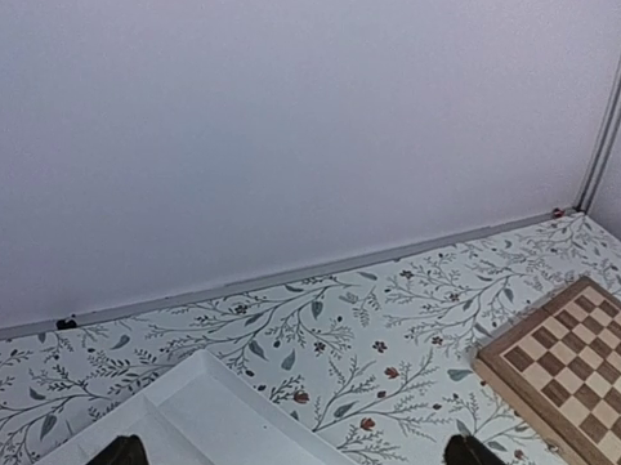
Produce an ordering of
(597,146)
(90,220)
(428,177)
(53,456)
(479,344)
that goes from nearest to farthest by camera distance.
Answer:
(53,456)
(90,220)
(479,344)
(428,177)
(597,146)

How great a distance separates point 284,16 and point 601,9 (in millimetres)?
586

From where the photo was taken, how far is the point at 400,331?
20.49 inches

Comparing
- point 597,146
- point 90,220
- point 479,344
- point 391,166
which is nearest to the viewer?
point 90,220

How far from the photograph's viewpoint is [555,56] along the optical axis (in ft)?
1.98

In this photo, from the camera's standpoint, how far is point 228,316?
523 millimetres

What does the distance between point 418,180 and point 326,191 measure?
0.488 feet

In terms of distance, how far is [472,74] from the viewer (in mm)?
557

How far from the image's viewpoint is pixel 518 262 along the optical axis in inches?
25.76

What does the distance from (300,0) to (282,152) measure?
17.7 cm

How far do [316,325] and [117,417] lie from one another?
253mm

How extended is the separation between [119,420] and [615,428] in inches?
20.57

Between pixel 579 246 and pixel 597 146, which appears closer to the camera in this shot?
pixel 579 246

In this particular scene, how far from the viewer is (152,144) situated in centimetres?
44.1

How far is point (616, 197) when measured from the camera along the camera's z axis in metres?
0.78

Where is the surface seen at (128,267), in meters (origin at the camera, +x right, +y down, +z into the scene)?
(-0.224, 0.042, 0.508)

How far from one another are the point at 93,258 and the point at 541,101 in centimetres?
71.1

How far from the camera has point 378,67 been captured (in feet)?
1.64

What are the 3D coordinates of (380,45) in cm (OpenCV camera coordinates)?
(8.4, -22.0, 48.4)

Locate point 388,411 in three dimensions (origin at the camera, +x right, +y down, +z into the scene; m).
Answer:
(0.082, 0.184, 0.424)

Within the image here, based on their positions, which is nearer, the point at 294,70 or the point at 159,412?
the point at 159,412

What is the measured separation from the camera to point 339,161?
1.807ft

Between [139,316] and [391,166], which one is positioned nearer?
[139,316]
